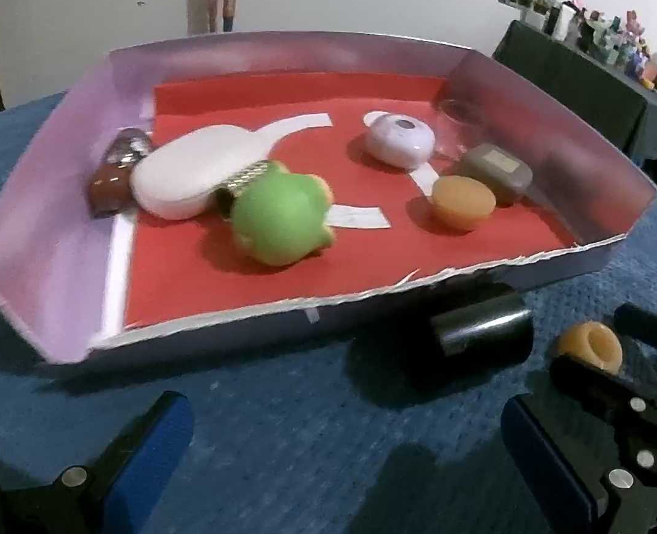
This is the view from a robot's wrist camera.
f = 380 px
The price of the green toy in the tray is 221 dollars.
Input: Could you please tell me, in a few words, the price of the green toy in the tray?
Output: 221 dollars
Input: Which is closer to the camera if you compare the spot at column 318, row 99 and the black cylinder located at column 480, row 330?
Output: Looks like the black cylinder located at column 480, row 330.
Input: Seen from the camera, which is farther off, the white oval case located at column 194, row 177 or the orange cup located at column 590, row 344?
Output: The white oval case, by depth.
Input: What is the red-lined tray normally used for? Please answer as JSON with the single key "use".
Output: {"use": "holding small items"}
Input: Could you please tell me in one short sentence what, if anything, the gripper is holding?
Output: The gripper isn't holding anything.
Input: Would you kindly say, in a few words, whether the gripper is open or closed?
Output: It is open.
